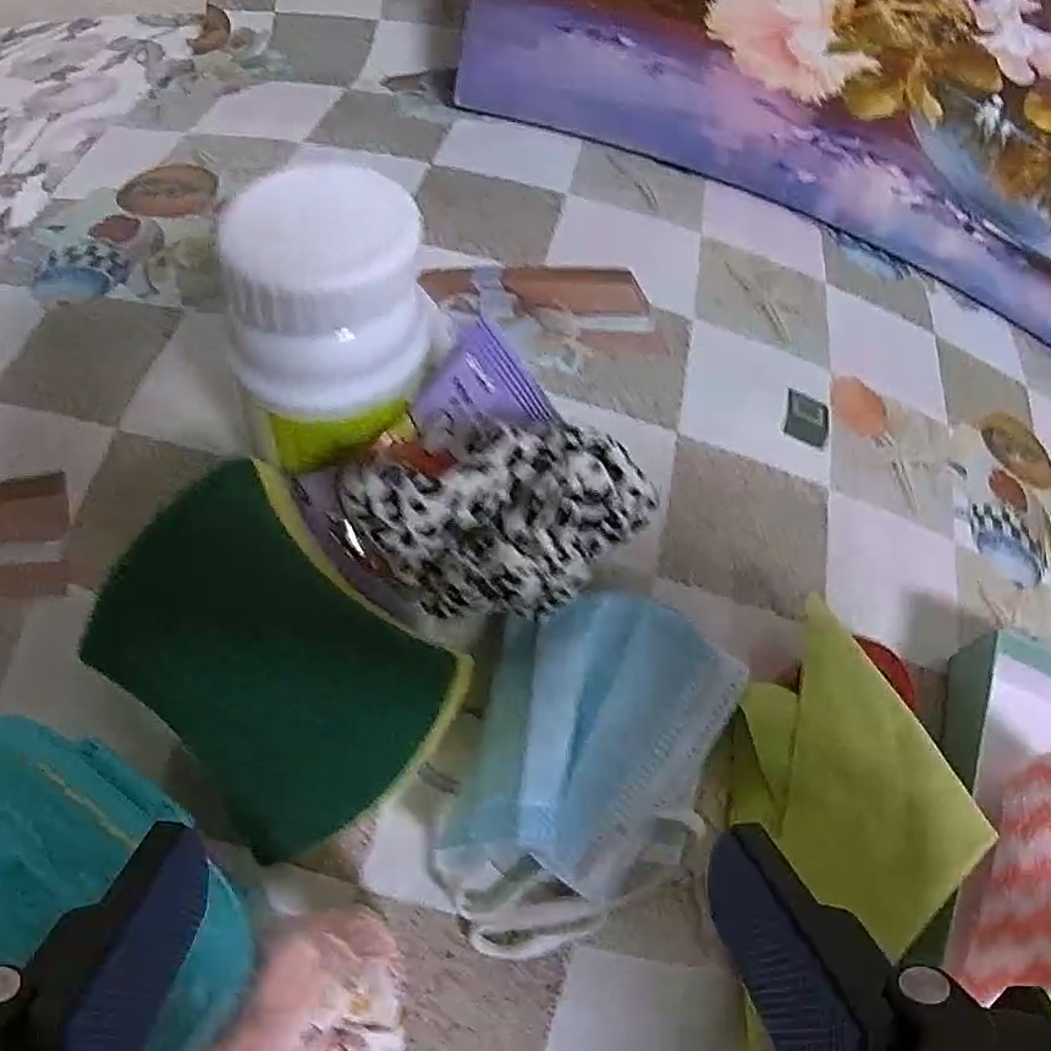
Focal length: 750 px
Which way the teal cloth at [17, 827] moves to reach the yellow-green cloth at [832, 766], left or right in the image: right.
The yellow-green cloth at [832, 766] lies, in relation to the blue face mask, on the right side of it in the image.
toward the teal cloth at [17, 827], the camera-relative depth direction for the blue face mask: closer
the depth move for the yellow-green cloth at [832, 766] to reach the teal cloth at [17, 827], relative to the camera, is closer
